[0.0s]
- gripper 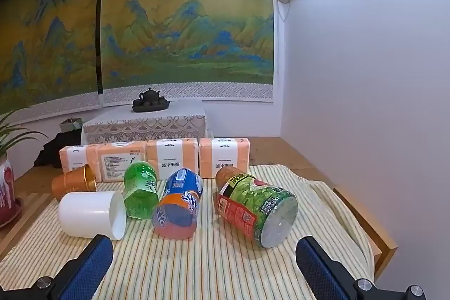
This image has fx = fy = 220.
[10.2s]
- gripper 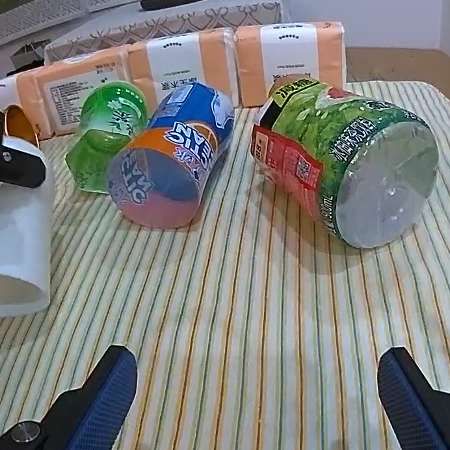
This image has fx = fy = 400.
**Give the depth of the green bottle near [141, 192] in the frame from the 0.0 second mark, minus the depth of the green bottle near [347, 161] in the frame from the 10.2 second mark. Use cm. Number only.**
14.3

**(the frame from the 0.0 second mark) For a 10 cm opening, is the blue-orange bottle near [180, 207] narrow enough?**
Yes.

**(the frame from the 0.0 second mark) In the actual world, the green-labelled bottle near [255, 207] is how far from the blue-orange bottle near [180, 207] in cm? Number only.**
10.1

